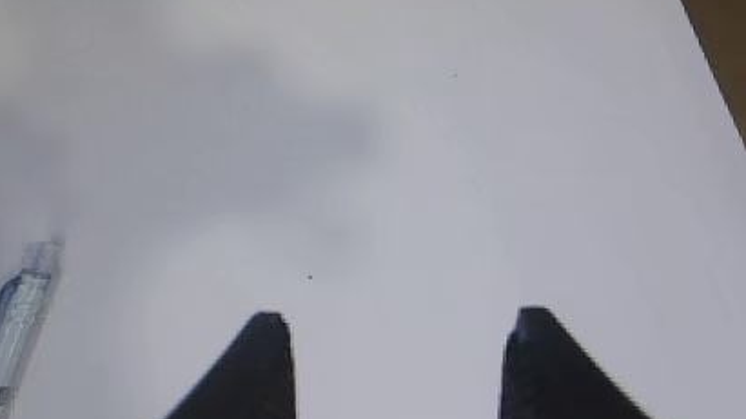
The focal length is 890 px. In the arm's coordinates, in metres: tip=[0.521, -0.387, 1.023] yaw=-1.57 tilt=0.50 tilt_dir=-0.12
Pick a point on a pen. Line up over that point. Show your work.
Pen: pixel (19, 311)
Going straight down, the gripper lands at: (345, 252)
Offset right in the image ≈ -0.121 m
Offset up in the image ≈ -0.019 m
Image right, in the arm's axes = (cos(yaw), sin(yaw)) = (cos(-1.57), sin(-1.57)) = (0.001, -1.000)
Image up, in the arm's axes = (-sin(yaw), cos(yaw)) = (1.000, 0.001)
Move = offset right · image right + offset up · image up = -0.121 · (0.001, -1.000) + (-0.019) · (1.000, 0.001) = (-0.019, 0.121) m
New position = tip + move = (0.521, -0.387) + (-0.019, 0.121) = (0.502, -0.266) m
Distance to move = √((-0.019)² + 0.121²) = 0.122 m
Already lined up (within 0.02 m)? 0.122 ≥ 0.02, so no
